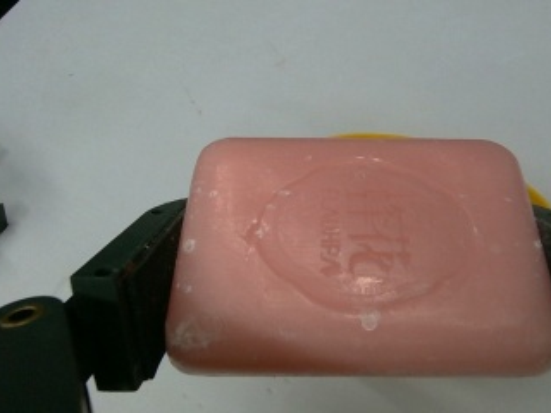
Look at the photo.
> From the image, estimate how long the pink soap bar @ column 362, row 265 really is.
7.7 cm.
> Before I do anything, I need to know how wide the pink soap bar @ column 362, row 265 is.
5.0 cm.
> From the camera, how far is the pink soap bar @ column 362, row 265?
7.5 cm.
